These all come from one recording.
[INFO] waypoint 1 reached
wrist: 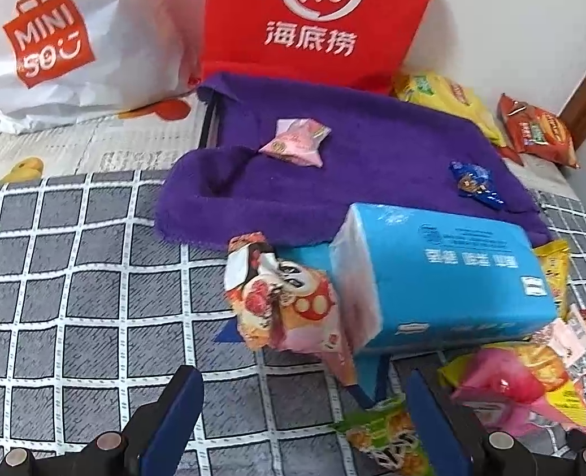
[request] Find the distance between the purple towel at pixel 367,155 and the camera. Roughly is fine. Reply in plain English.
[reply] In this image, the depth of the purple towel at pixel 367,155 is roughly 35cm.
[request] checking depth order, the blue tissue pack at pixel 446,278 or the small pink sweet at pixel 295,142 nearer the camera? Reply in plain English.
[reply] Of the blue tissue pack at pixel 446,278 and the small pink sweet at pixel 295,142, the camera is closer to the blue tissue pack.
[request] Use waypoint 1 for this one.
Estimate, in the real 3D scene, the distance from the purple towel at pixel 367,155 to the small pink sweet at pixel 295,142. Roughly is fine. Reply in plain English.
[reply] In the real scene, the purple towel at pixel 367,155 and the small pink sweet at pixel 295,142 are separated by 9cm, point to point.
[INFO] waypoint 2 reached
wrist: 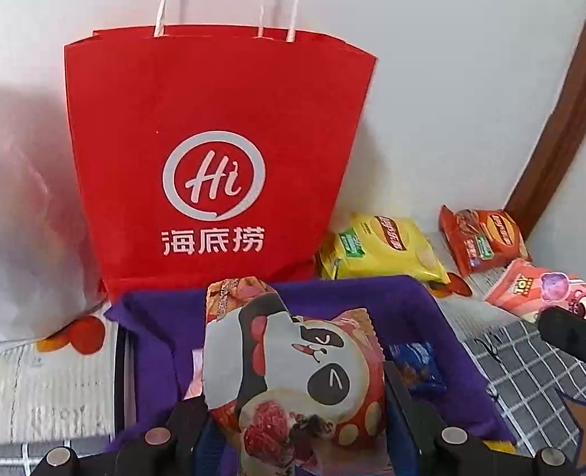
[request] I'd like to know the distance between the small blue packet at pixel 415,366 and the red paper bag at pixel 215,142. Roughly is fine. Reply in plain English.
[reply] From the small blue packet at pixel 415,366 to the red paper bag at pixel 215,142 it is 28cm.
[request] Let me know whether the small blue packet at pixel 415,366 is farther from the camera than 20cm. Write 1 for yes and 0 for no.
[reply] 1
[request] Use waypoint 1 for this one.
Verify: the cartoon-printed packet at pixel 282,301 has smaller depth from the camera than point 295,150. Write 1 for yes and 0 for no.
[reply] 1
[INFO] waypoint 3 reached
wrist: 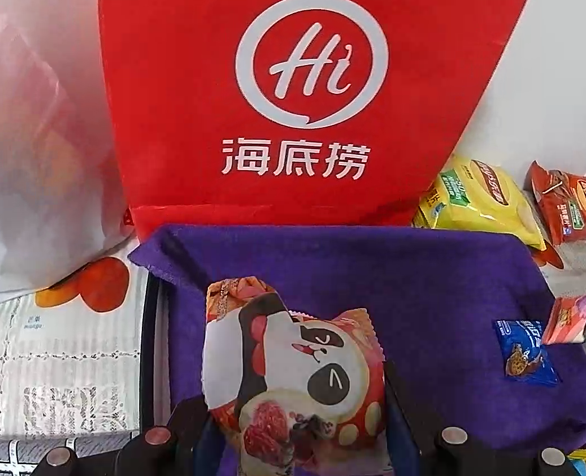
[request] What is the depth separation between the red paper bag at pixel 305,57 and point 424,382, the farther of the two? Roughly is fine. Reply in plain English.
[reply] From the viewpoint, point 424,382 is farther than the red paper bag at pixel 305,57 by approximately 4cm.
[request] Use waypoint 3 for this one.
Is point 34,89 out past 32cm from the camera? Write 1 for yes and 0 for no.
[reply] 0
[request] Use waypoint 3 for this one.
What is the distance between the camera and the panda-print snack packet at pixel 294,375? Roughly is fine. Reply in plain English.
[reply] The panda-print snack packet at pixel 294,375 has a depth from the camera of 8cm.
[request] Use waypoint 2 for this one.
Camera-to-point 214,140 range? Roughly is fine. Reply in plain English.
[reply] The depth of point 214,140 is 25cm.
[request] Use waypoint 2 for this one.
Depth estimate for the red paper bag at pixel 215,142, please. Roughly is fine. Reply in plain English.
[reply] The distance from the camera to the red paper bag at pixel 215,142 is 26cm.
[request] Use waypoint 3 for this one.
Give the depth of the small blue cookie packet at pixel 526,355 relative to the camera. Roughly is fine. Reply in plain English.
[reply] As far as I can tell, the small blue cookie packet at pixel 526,355 is 22cm from the camera.
